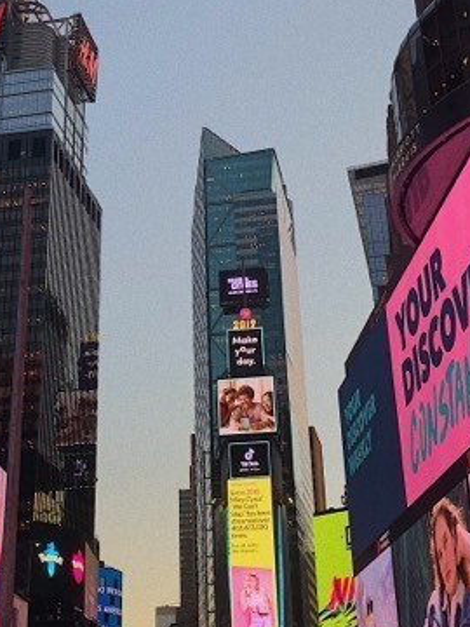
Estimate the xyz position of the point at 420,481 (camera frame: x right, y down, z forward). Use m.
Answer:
(6.56, 5.88, 39.13)

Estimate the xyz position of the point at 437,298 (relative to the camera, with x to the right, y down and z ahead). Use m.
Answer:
(6.55, -0.57, 34.94)

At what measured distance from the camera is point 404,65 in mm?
43775

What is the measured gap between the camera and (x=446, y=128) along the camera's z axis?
1511 inches

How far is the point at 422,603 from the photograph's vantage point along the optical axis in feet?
131

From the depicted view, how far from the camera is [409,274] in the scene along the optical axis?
3892 cm

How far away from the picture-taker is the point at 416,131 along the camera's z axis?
134 feet

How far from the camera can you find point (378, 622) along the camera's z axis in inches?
1931

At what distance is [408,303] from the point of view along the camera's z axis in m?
39.4

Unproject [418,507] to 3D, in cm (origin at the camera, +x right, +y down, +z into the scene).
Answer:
(655, 686, 3956)

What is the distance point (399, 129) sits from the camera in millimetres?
44695

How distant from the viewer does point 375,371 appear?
4606cm

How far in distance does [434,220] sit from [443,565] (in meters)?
11.2
